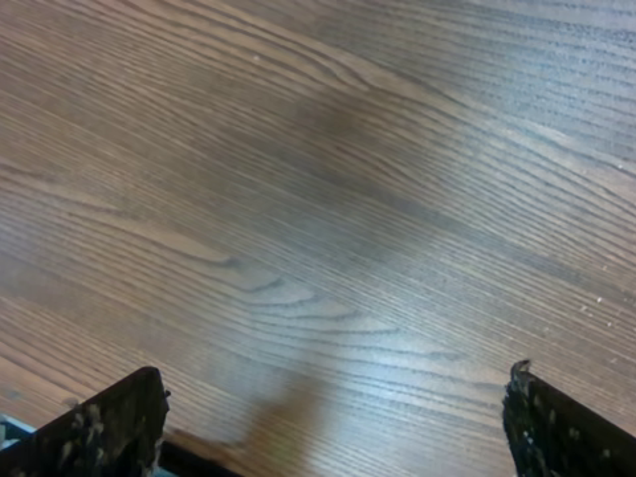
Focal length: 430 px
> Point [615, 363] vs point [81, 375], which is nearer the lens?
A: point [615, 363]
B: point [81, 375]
A
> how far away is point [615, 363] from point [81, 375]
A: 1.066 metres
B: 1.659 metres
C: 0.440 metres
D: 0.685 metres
C
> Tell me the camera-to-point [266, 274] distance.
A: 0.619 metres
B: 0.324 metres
B
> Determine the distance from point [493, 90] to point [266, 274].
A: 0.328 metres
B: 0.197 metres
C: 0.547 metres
B
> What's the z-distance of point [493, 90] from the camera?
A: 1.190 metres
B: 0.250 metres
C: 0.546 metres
B
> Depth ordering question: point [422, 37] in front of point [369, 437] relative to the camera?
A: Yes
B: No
A
